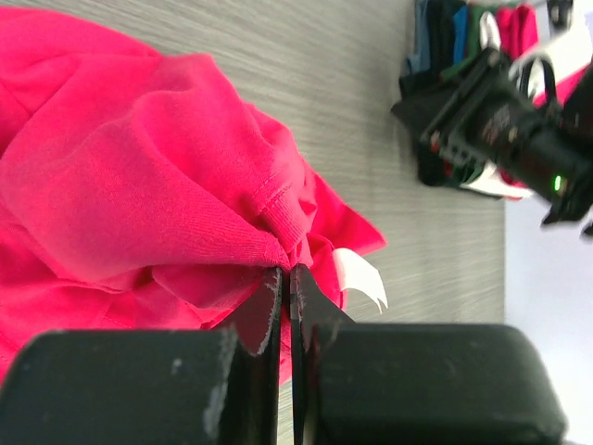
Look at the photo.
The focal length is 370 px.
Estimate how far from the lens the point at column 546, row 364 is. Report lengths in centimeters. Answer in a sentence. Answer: The distance from the camera to the point at column 546, row 364 is 70.6 cm.
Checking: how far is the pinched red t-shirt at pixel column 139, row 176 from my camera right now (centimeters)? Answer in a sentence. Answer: The distance between the lens and the pinched red t-shirt at pixel column 139, row 176 is 15.0 cm.
